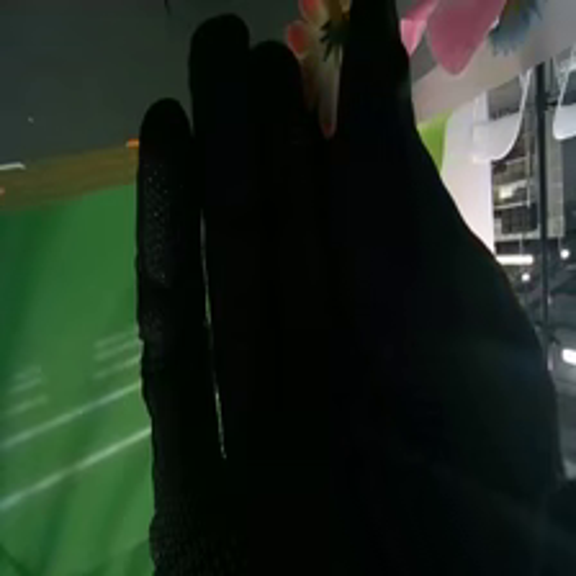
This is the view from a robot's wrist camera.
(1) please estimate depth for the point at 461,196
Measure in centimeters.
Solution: 289.1 centimeters
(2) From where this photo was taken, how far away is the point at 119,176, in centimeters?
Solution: 33.5 centimeters
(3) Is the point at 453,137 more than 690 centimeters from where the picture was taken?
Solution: no
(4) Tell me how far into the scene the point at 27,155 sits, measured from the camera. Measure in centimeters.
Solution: 22.6 centimeters
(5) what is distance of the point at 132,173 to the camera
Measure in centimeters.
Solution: 33.6 centimeters
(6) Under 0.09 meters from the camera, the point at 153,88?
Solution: no
